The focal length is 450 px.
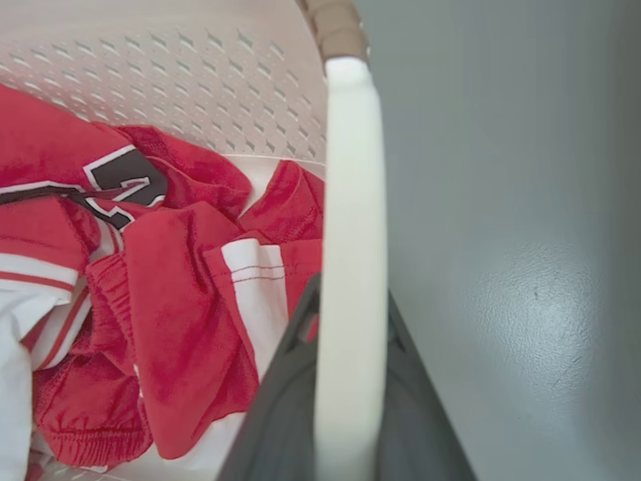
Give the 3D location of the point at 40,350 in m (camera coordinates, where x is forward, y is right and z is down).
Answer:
(0.206, -0.130, 0.051)

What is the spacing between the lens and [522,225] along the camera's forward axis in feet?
0.727

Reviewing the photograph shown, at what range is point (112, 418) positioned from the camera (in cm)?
22.0

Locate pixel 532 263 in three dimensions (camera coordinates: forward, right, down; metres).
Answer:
(0.219, 0.106, 0.011)

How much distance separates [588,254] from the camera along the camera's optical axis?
8.43 inches

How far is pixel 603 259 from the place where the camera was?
0.212 metres

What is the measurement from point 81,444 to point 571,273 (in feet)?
0.826

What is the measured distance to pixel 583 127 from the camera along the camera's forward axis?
0.219m

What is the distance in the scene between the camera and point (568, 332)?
0.699ft

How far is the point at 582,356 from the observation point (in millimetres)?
211

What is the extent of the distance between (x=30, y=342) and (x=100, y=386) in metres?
0.039

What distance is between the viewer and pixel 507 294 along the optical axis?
0.221 metres

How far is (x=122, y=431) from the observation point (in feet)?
0.718

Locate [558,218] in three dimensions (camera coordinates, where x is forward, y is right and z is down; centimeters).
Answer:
(21.8, 11.8, -1.1)
